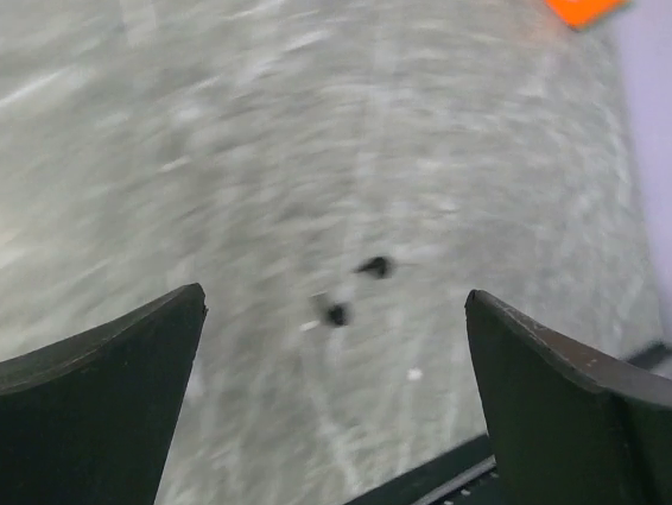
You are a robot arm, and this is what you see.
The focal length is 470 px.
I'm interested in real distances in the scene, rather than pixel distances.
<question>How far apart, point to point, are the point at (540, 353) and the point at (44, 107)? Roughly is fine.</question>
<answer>I get 11 inches.</answer>
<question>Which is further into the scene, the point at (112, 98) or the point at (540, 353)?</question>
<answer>The point at (112, 98) sits farther back.</answer>
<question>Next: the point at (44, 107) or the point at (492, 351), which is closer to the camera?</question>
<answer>I'd say the point at (492, 351).</answer>
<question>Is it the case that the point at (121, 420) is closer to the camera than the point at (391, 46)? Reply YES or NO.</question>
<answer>YES</answer>
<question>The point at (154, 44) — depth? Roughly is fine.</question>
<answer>12 inches, roughly.</answer>
